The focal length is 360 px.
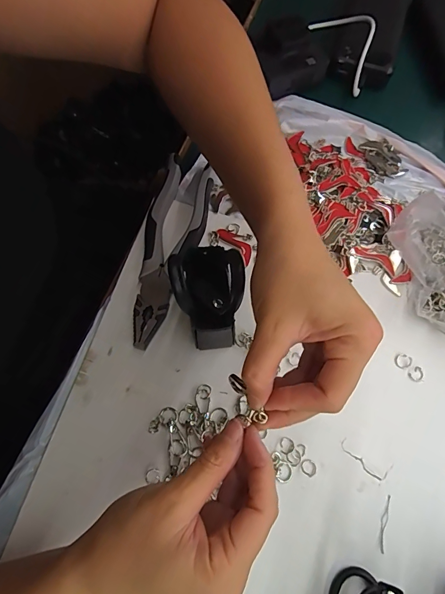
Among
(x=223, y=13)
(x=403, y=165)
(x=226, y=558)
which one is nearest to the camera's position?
(x=226, y=558)

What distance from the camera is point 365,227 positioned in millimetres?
365

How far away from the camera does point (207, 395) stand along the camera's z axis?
0.310 metres

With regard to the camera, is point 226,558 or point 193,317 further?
point 193,317

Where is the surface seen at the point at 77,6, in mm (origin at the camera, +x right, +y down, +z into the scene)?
(-92, -184, 231)

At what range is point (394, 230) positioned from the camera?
1.119 ft

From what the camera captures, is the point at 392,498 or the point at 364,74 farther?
the point at 364,74

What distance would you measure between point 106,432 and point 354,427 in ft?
0.677

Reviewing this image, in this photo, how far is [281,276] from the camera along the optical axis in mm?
207

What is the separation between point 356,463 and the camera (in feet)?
0.973

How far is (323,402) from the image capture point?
0.196 meters

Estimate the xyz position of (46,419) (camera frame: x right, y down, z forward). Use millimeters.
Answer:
(-146, 101, 302)

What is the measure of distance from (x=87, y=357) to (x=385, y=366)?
0.263 m

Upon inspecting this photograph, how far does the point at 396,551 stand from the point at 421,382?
0.132 metres

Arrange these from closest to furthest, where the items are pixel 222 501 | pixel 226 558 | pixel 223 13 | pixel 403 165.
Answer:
pixel 226 558 < pixel 222 501 < pixel 223 13 < pixel 403 165

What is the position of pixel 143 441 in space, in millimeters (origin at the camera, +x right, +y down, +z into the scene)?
(-64, 118, 298)

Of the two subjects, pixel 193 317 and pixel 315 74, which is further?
pixel 315 74

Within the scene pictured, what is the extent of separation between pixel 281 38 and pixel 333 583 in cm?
52.1

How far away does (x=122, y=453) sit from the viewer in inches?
11.60

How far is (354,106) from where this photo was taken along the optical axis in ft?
1.385

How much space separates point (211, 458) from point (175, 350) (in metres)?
0.132

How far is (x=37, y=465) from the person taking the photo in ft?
0.947

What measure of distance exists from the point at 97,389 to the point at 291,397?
0.181 meters
